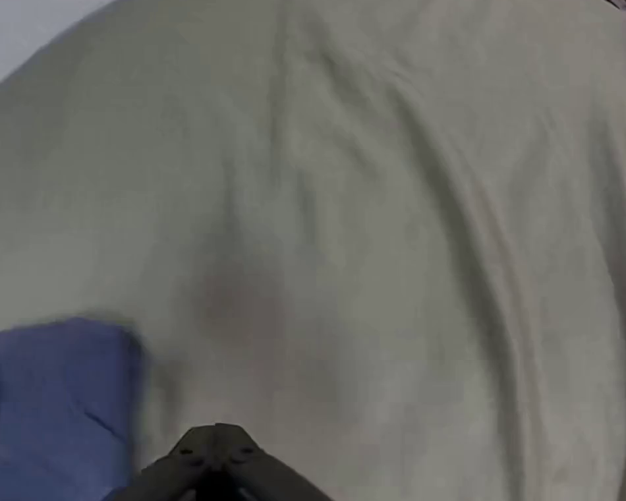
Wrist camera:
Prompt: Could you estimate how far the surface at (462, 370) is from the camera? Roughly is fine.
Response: 18 cm

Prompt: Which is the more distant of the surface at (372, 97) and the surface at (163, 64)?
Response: the surface at (163, 64)

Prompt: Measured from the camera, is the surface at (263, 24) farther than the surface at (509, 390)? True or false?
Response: true

